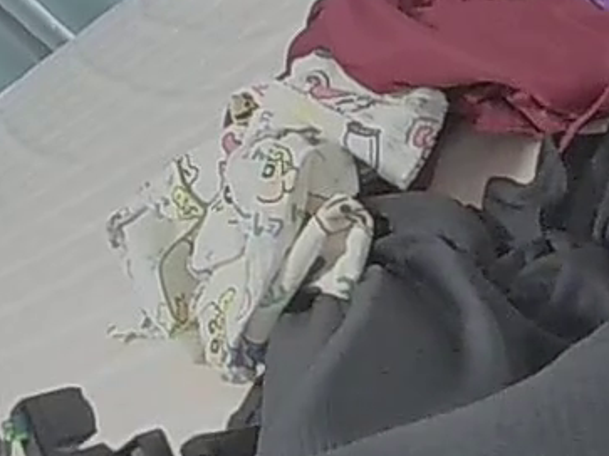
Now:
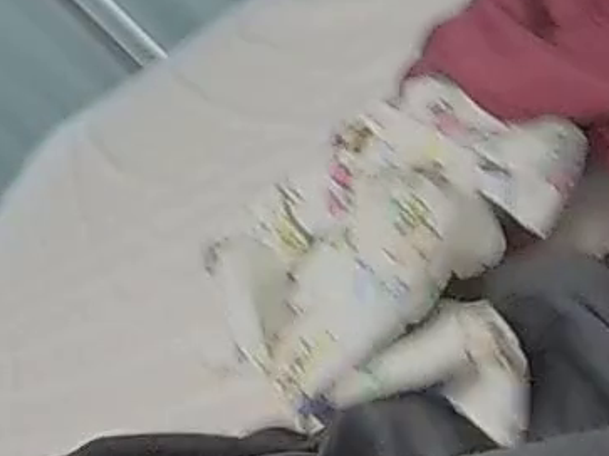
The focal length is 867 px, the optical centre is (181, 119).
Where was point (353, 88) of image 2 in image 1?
[247, 61]
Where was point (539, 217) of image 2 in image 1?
[400, 171]
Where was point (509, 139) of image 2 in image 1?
[378, 106]
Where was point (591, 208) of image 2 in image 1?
[451, 163]
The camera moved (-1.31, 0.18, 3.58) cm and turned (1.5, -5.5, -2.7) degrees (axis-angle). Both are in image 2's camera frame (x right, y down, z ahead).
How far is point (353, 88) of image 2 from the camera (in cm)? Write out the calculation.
Match in image 1: (247, 61)
Lens distortion: small
Without the rotation = (247, 61) rotated by (-1.5, 5.5, 2.7) degrees = (334, 88)
Parallax in x = 334 − 353 = -19 px
Pixels from centre = 334 − 181 = 153 px
Depth = (focal length × move right − pixels from centre × move ahead) ÷ parallax = (867 × (-1.31) − 153 × 3.58) ÷ (-19) = (-1135.77 − 547.74) ÷ (-19) = -1683.51 ÷ (-19) = 88.6 cm
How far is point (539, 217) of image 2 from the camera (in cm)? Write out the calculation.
Match in image 1: (400, 171)
Lens distortion: too large to triangulate
Estimated depth ≈ 44.6 cm
